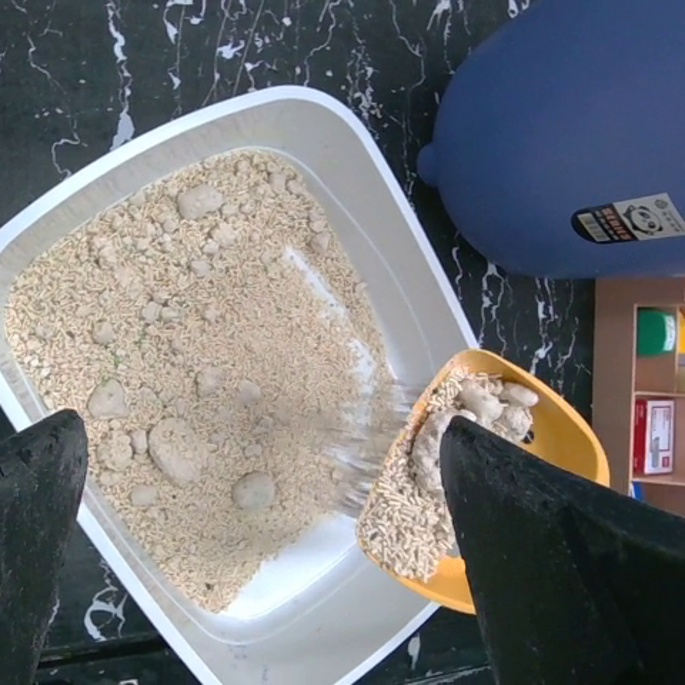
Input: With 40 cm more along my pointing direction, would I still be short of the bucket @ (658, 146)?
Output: no
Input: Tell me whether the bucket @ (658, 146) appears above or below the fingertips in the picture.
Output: above
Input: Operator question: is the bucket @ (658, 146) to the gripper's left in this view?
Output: no
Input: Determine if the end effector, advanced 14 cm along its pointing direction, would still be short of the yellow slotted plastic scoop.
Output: no
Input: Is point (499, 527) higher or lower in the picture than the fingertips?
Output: lower
